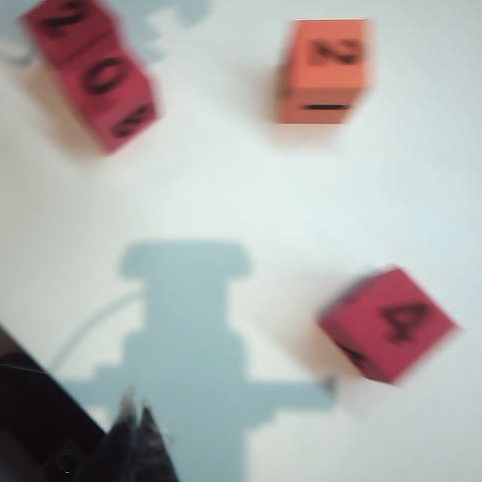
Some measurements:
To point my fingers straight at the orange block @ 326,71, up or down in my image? Up.
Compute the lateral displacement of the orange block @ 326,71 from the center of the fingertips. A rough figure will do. 10 cm right.
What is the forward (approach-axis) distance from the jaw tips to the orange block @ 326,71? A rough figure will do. ~25 cm.
